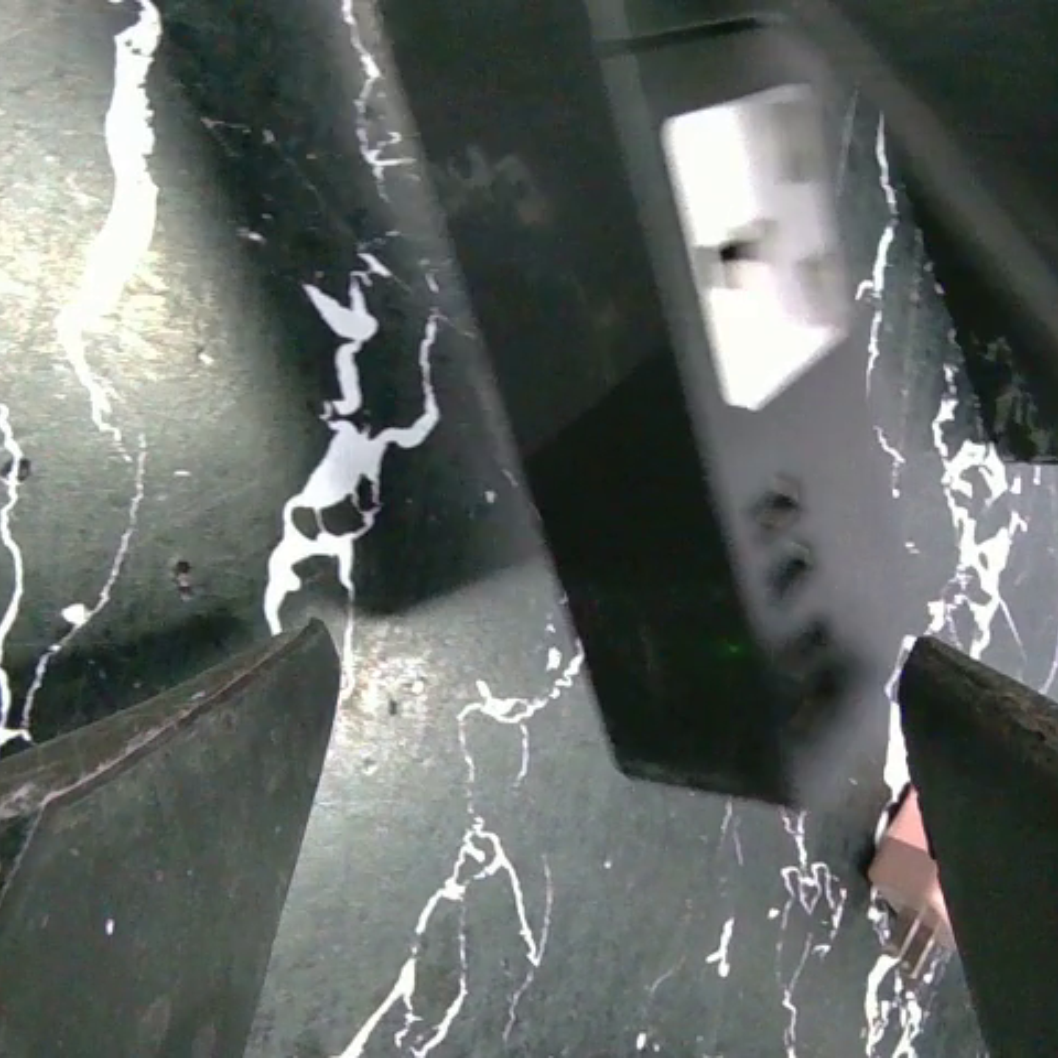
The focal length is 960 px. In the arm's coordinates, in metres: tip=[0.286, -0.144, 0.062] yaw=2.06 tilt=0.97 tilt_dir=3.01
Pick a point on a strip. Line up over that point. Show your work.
Strip: at (677, 571)
Going straight down, the gripper lands at: (609, 651)
Gap right in the picture ~ -0.008 m (measured in the arm's xy plane; from this camera angle, the point appears right of the landing spot)
Gap up in the picture ~ 0.017 m
Picture right, in the arm's axes = (cos(yaw), sin(yaw)) = (cos(2.06), sin(2.06)) = (-0.470, 0.883)
Picture up, in the arm's axes = (-sin(yaw), cos(yaw)) = (-0.883, -0.470)
Move = gap right * picture right + gap up * picture up = -0.008 * (-0.470, 0.883) + 0.017 * (-0.883, -0.470) = (-0.011, -0.015) m
New position = tip + move = (0.286, -0.144) + (-0.011, -0.015) = (0.275, -0.159) m
Distance to move = sqrt((-0.011)**2 + (-0.015)**2) = 0.019 m
Lined up before moving (within 0.02 m)? 0.019 < 0.02, so yes
